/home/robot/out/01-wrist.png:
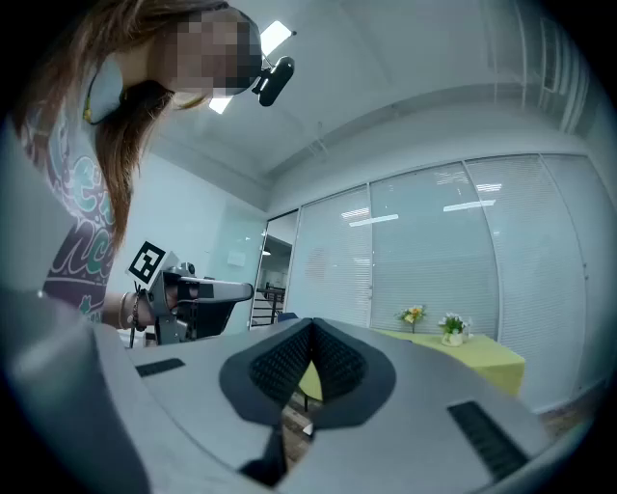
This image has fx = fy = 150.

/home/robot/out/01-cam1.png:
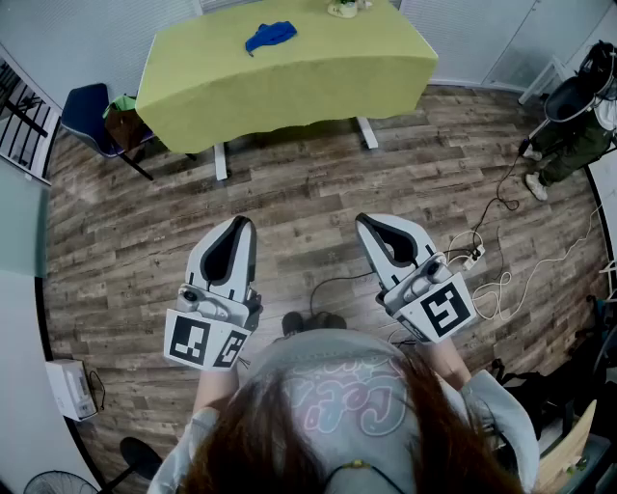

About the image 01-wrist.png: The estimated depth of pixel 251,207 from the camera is 2.6 metres.
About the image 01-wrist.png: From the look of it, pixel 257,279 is 2.5 metres from the camera.
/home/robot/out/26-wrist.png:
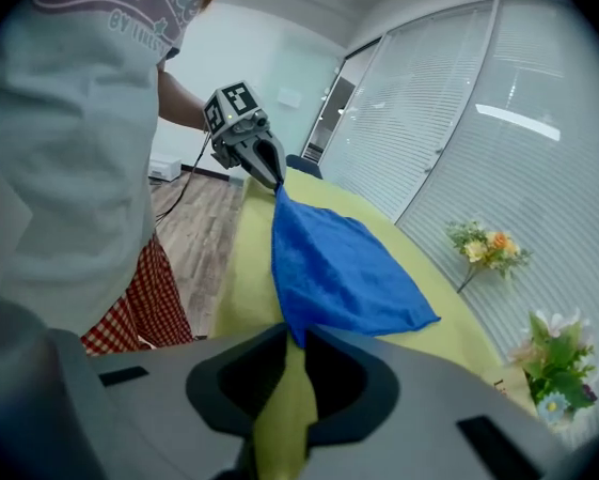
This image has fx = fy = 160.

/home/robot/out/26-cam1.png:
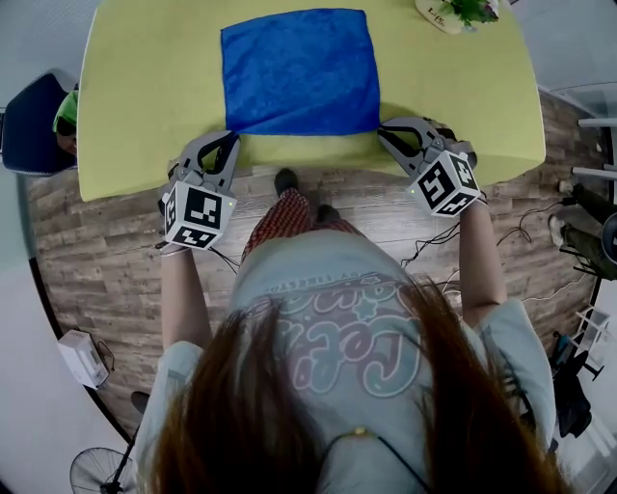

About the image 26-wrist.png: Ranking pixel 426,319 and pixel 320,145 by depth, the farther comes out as pixel 320,145.
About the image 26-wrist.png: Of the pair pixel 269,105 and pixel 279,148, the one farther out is pixel 269,105.
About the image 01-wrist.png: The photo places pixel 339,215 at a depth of 1.8 metres.
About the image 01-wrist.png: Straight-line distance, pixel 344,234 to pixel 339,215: 0.3 metres.
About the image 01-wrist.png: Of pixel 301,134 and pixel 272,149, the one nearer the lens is pixel 301,134.
